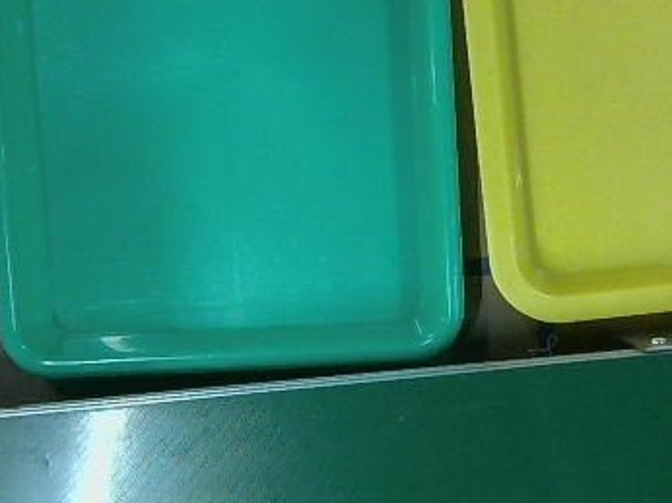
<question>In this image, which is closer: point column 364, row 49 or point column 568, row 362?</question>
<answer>Point column 568, row 362, by the look of it.</answer>
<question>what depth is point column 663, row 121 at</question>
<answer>It's about 0.488 metres away.</answer>
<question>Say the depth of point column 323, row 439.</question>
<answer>0.439 metres or so.</answer>
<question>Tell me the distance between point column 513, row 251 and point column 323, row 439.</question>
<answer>The distance is about 0.139 metres.</answer>
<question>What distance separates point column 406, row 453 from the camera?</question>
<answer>Estimated at 0.436 metres.</answer>
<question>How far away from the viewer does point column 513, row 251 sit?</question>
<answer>The camera is 0.470 metres from point column 513, row 251.</answer>
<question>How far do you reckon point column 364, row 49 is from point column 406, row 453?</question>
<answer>My estimate is 0.219 metres.</answer>
